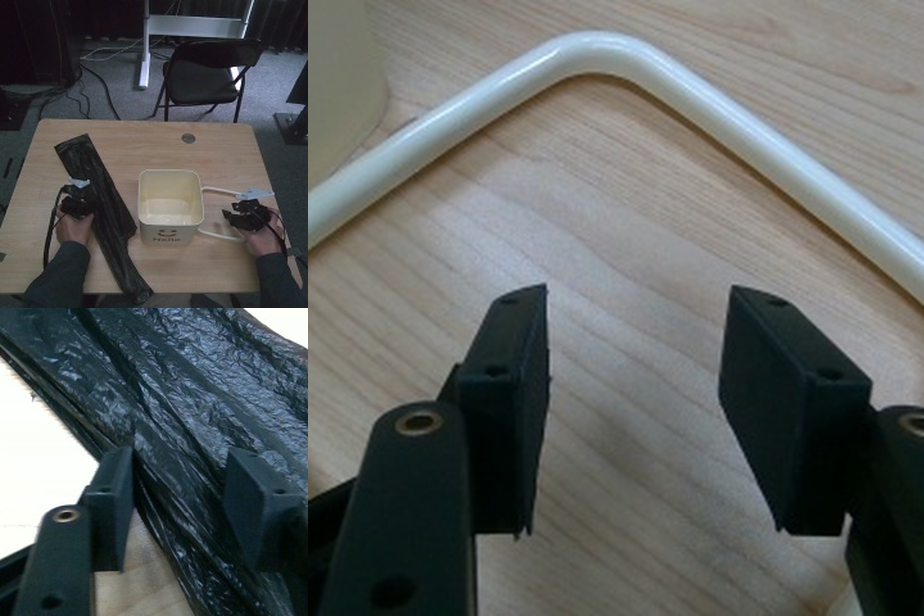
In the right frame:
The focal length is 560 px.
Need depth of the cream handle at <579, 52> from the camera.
about 16.8 centimetres

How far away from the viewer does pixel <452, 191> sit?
about 16.0 centimetres

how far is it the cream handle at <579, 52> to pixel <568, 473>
about 12.2 centimetres

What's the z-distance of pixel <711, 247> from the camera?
about 16.0 centimetres

